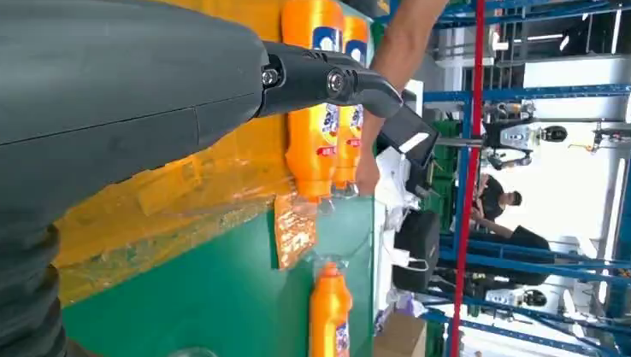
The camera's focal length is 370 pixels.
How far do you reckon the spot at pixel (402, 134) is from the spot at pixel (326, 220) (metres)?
Around 0.336 metres, point to point.
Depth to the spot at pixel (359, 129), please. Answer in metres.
0.614 metres, roughly.
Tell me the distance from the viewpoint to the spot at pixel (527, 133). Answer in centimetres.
The spot at pixel (527, 133) sits about 311.4 centimetres away.
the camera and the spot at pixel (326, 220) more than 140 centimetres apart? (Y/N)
N
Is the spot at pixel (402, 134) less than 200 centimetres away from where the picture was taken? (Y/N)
Y
